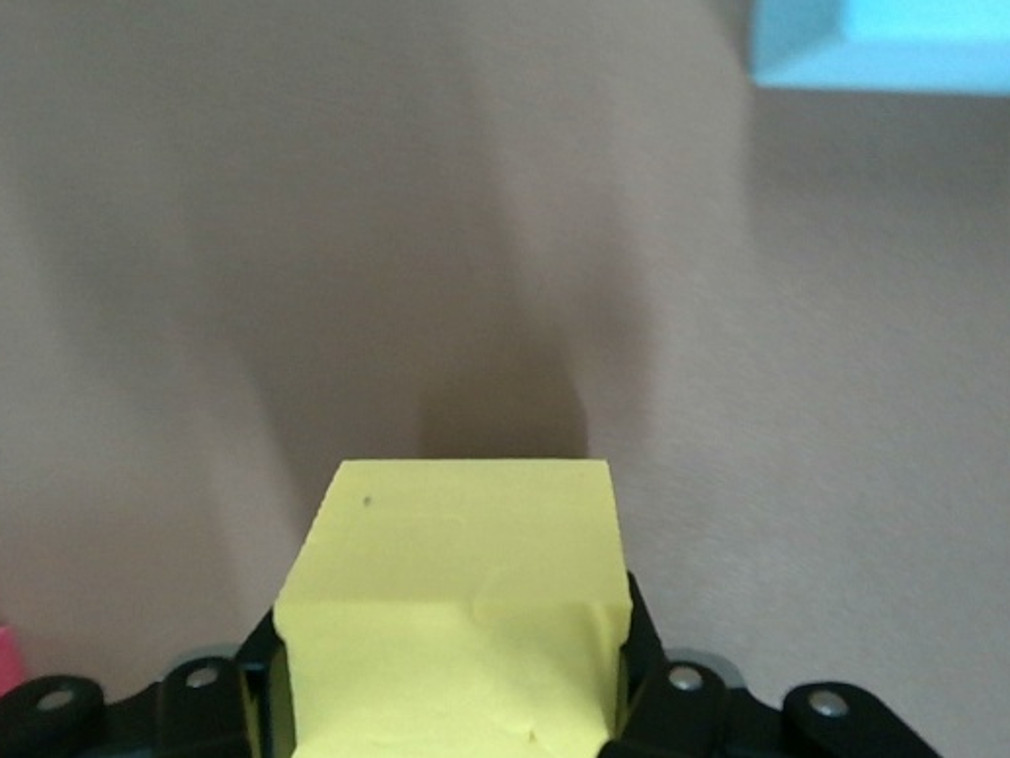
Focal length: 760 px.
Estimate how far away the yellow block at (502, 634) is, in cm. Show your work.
Physical size ≈ 5.6 cm
Edge pixels: (282, 634), (626, 634)
Size in the image = 626 − 282 = 344 px
Depth = focal length × physical size / size in the image = 760 × 5.6 / 344 = 12.4 cm
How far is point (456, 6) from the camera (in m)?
0.167
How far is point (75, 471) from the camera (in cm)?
19.8
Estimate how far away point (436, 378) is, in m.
0.187
